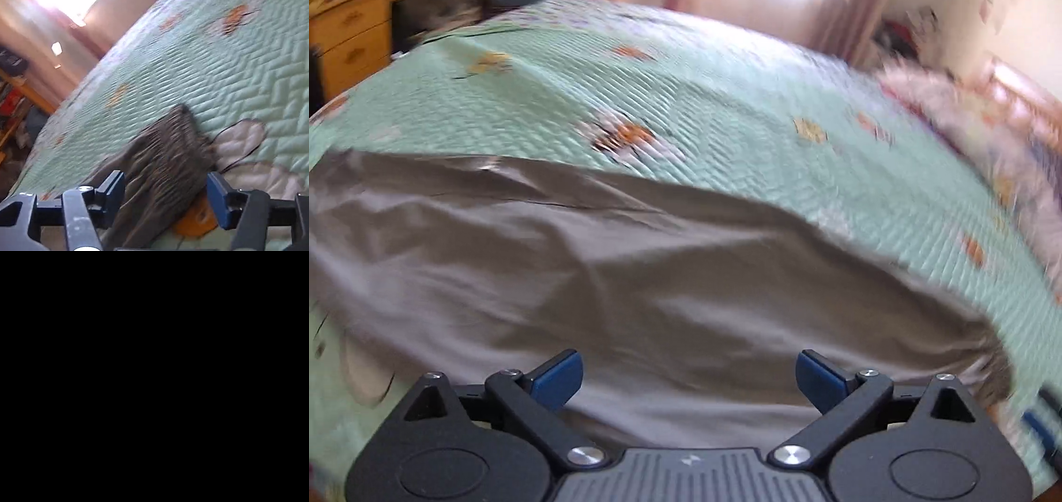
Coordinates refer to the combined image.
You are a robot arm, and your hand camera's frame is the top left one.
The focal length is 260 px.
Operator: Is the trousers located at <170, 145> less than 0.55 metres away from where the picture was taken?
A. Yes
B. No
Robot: A
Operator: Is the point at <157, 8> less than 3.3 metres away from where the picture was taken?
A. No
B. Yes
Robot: B
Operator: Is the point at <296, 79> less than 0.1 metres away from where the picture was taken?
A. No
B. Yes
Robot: A
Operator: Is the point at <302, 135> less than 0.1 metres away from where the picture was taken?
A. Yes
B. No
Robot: B
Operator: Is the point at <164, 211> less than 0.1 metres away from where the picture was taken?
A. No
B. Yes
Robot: A
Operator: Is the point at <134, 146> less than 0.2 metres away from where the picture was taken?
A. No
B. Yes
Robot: A
